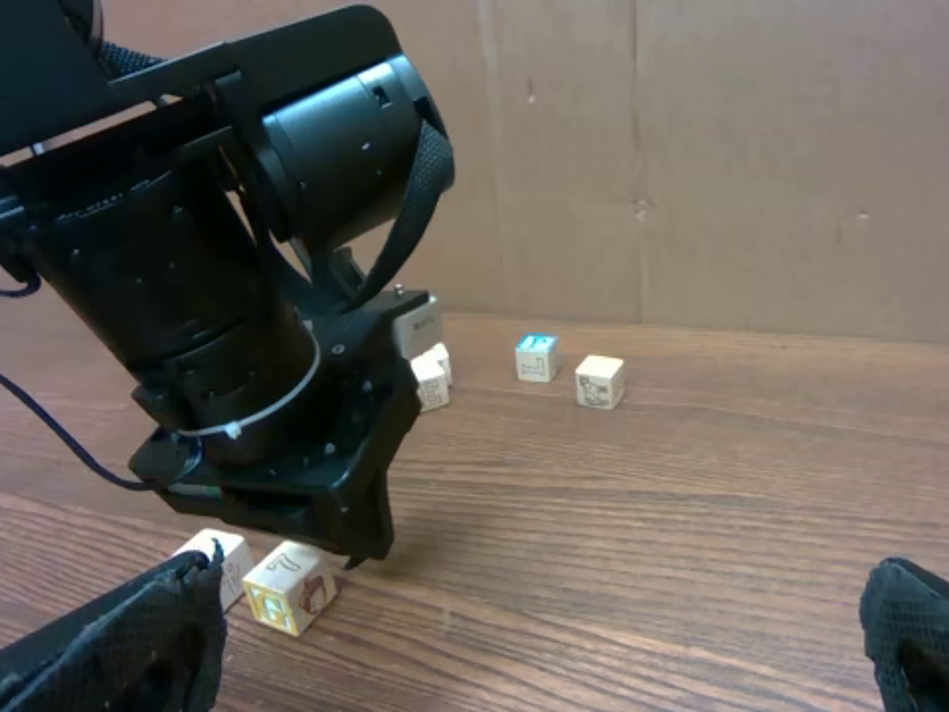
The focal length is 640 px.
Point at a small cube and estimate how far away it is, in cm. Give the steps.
Location: (289, 584)
Edge pixels: (264, 560), (317, 613)
Size in the image = sqrt((317 - 264)^2 + (613 - 560)^2) = 75 px
Physical size ≈ 3.9 cm
Depth = focal length * physical size / size in the image = 640 * 3.9 / 75 = 33.3 cm
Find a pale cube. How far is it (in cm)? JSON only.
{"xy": [236, 552], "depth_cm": 34.4}
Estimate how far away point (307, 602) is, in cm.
32.6
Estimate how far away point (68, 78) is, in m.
0.153
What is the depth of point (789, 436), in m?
0.449
